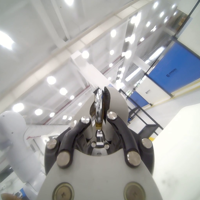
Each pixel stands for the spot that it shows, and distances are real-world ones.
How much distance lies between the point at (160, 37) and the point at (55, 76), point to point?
About 5.4 m, straight-line.
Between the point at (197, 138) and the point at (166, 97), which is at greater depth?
Looks like the point at (166, 97).
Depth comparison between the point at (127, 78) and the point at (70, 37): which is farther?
I think the point at (127, 78).
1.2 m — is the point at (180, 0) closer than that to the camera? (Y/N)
N
